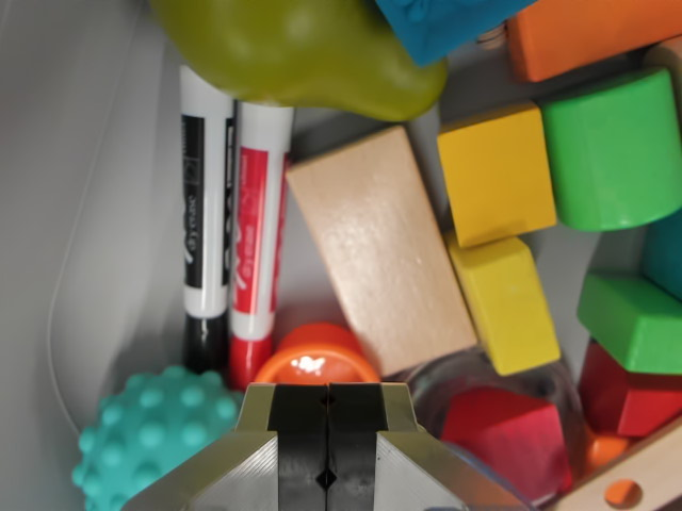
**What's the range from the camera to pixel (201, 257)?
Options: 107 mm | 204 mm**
204 mm

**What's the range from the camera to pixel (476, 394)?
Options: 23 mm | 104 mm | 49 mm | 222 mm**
222 mm

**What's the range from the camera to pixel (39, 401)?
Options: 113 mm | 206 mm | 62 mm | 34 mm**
206 mm

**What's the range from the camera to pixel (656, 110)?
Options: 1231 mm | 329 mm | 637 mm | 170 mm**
170 mm

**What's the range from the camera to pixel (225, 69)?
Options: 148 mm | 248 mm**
148 mm

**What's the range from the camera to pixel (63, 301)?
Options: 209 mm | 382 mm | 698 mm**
209 mm

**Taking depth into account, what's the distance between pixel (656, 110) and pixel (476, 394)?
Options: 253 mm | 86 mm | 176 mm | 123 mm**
123 mm

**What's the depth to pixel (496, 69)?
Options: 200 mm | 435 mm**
200 mm

